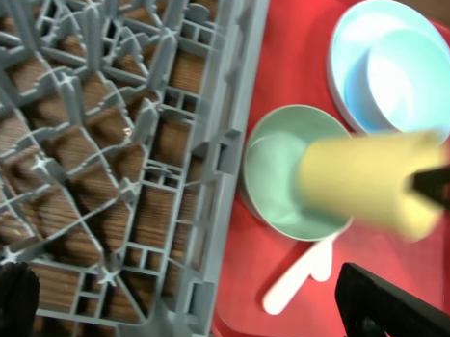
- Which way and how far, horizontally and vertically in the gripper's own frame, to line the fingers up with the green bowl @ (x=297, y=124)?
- right 11cm, then down 2cm
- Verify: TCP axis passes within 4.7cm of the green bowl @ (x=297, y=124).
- no
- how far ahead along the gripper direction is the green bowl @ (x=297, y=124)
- 22cm
